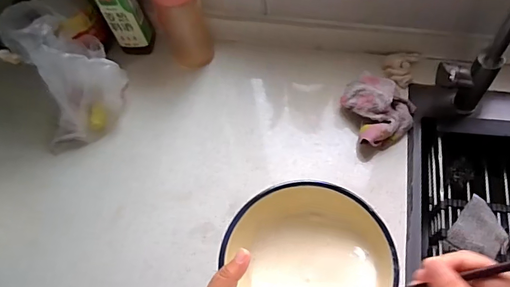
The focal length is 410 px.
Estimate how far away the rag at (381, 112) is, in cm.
75.3
